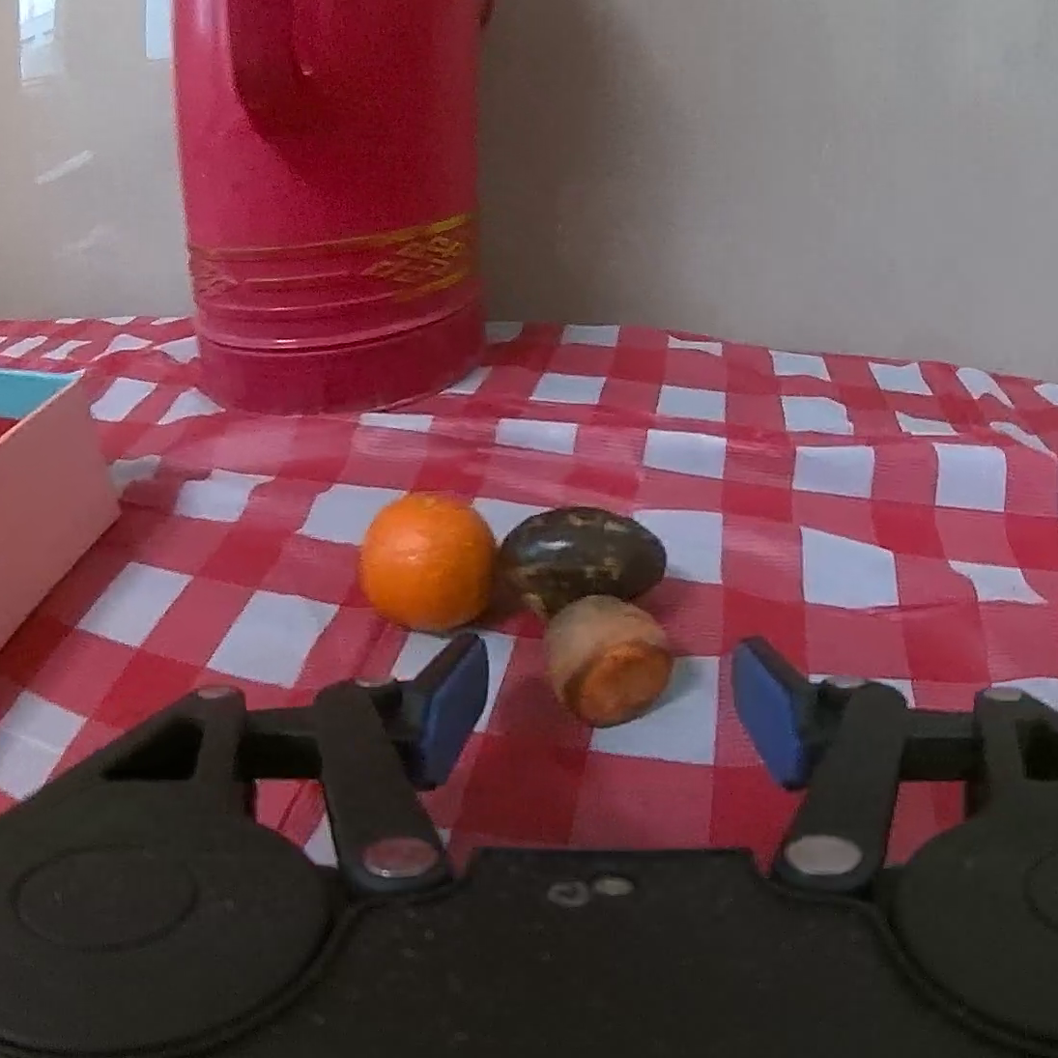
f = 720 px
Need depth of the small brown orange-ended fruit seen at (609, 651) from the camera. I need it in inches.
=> approx. 6.4 in
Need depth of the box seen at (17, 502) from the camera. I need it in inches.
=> approx. 6.8 in
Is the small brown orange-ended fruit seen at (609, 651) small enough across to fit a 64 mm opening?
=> yes
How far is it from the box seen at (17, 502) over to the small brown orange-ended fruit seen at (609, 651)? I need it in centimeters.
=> approx. 19.2 cm
